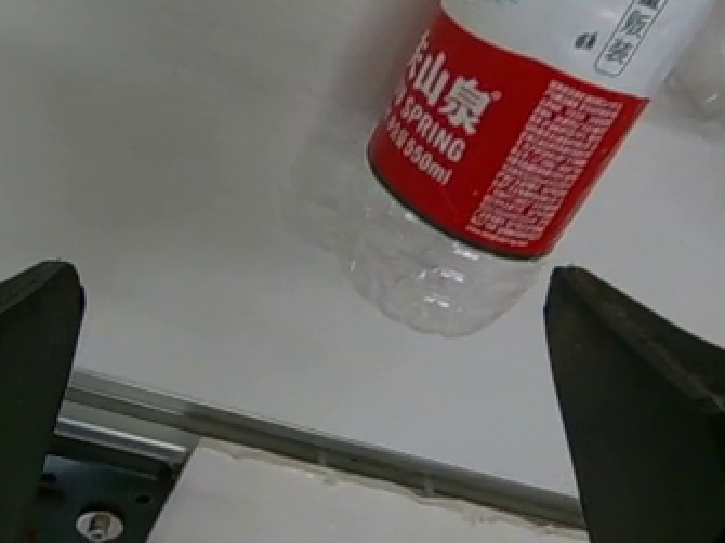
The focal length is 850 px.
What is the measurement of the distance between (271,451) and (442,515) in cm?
8.6

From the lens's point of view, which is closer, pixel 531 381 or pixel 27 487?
pixel 27 487

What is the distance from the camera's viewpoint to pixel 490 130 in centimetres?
21.3

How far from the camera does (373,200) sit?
0.244 m

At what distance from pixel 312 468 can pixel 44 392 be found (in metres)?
0.247

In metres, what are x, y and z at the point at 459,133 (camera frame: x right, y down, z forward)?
(0.025, -0.036, 0.216)

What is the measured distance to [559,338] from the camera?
0.145 m

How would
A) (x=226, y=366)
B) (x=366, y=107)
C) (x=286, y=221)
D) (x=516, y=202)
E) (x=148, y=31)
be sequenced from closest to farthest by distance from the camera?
(x=516, y=202), (x=148, y=31), (x=366, y=107), (x=286, y=221), (x=226, y=366)

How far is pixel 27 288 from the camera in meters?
0.129

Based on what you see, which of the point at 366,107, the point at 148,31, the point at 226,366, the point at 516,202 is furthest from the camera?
the point at 226,366

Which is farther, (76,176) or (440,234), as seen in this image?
(76,176)

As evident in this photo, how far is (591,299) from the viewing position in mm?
127

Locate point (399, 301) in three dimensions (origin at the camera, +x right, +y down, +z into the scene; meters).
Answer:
(0.011, 0.008, 0.248)

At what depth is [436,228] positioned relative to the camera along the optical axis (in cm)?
23.0

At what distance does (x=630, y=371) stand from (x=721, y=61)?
151 millimetres

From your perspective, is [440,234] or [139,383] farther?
[139,383]

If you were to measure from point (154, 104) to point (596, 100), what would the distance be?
0.449 feet

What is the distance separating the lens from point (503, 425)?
14.44 inches

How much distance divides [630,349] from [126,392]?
0.269 m

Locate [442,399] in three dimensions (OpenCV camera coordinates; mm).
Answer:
(33, 51, 355)

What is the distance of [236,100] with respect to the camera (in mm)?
266

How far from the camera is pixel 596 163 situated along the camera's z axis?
0.730ft

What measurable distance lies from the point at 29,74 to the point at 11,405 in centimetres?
16.4
